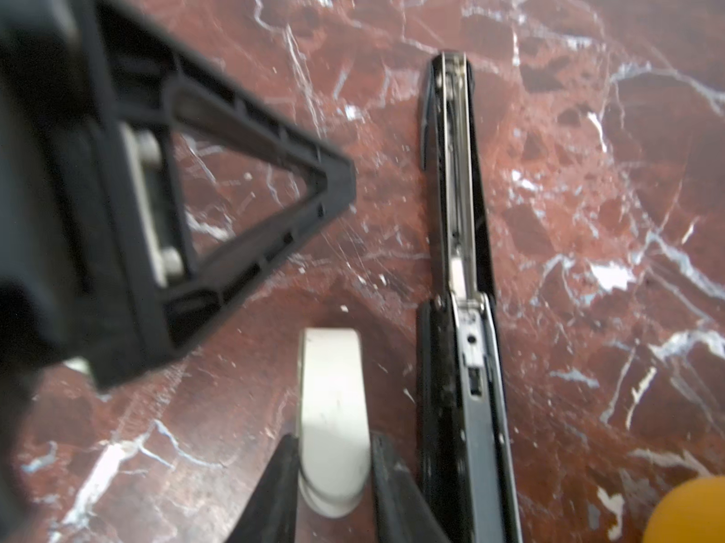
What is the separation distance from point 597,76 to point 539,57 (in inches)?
1.52

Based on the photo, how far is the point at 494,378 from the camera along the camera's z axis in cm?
12.8

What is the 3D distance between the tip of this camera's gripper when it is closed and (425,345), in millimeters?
72

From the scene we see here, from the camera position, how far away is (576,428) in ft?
0.495

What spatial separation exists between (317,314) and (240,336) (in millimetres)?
41

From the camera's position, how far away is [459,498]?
0.116 meters

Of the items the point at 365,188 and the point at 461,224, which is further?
the point at 365,188

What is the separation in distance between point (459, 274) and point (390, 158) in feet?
0.286

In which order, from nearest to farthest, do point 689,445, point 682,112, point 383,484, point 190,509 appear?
1. point 383,484
2. point 190,509
3. point 689,445
4. point 682,112

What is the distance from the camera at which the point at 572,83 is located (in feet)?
0.721

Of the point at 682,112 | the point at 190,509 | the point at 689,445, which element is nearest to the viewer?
the point at 190,509

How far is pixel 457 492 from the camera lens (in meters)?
0.119

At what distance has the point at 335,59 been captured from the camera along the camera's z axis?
21.8cm

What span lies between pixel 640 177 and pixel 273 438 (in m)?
0.245

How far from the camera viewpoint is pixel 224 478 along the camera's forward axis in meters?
0.133

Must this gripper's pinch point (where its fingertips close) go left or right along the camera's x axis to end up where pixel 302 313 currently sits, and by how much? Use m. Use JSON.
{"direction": "left", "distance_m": 0.021}

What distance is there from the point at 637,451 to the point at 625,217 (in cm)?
11.3

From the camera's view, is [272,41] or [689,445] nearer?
[689,445]

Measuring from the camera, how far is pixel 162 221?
0.199 ft

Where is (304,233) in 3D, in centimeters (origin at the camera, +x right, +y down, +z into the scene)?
(-1.9, -1.1, 9.4)

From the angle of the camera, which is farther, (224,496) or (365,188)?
(365,188)

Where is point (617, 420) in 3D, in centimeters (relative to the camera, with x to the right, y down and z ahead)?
(11.6, 6.4, 15.3)

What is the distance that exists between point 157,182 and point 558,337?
18.1cm

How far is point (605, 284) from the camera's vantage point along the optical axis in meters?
0.174

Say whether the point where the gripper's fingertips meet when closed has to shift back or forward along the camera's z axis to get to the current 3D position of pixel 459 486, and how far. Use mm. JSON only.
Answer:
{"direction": "forward", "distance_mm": 23}

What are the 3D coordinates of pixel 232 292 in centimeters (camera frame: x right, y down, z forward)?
(-3.3, 0.5, 7.3)

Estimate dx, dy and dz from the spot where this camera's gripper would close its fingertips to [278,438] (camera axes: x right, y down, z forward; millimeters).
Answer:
(-29, 22, 46)
